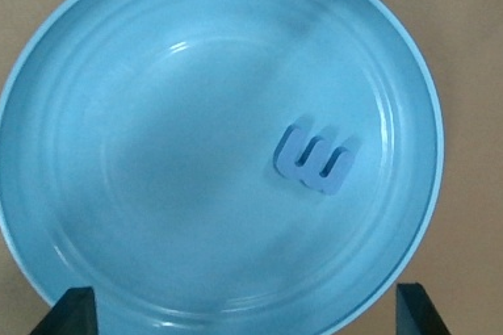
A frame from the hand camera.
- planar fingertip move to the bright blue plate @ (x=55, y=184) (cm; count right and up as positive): -9, 2
